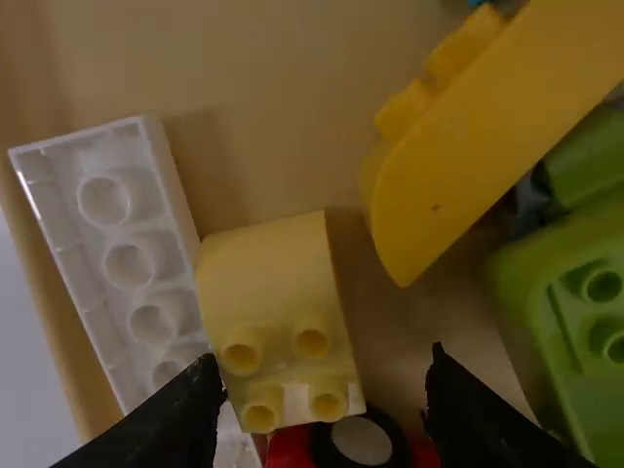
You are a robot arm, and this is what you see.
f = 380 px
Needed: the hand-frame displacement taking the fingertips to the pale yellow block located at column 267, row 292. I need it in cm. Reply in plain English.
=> That's 1.2 cm to the left, 2.7 cm up and 0.3 cm back.
